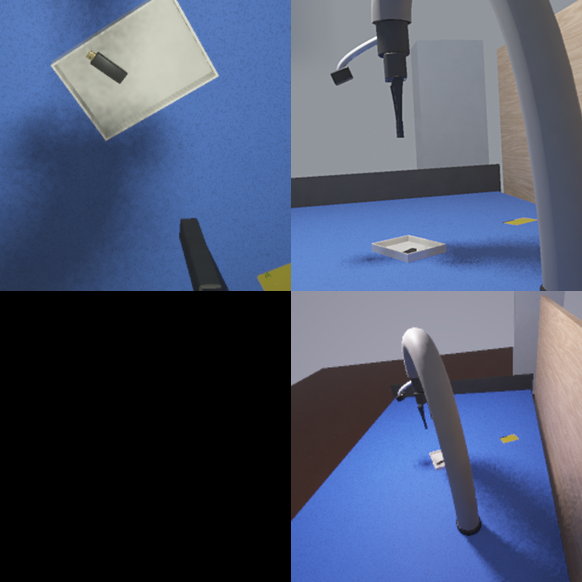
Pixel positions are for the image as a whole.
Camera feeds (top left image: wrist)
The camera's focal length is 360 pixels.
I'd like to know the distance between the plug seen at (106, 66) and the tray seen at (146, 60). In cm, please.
Approximately 4.1 cm.
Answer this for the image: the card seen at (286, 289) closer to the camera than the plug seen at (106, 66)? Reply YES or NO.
NO.
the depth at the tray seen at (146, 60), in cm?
Approximately 35.7 cm.
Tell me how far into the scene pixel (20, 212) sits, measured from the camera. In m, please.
Approximately 0.437 m.
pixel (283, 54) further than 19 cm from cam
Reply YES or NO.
YES.
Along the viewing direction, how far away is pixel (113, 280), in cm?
Approximately 50.4 cm.
